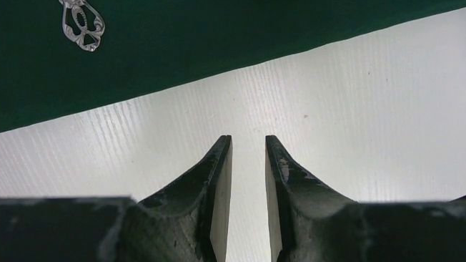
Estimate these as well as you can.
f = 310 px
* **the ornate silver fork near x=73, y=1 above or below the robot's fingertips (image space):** Above.
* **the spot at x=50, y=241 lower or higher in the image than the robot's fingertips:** Lower.
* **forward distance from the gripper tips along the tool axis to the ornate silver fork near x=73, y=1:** 0.097 m.
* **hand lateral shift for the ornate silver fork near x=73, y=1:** 0.113 m left.
